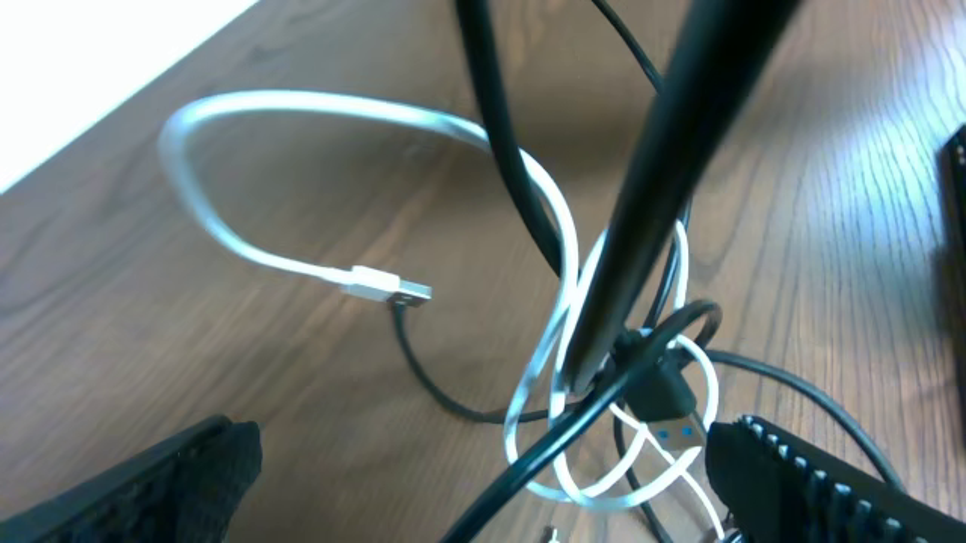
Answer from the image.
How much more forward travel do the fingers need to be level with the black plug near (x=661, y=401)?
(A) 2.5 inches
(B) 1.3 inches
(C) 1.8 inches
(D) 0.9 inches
(A)
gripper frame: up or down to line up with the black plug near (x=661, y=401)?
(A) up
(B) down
(B)
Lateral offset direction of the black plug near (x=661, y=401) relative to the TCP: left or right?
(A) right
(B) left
(A)
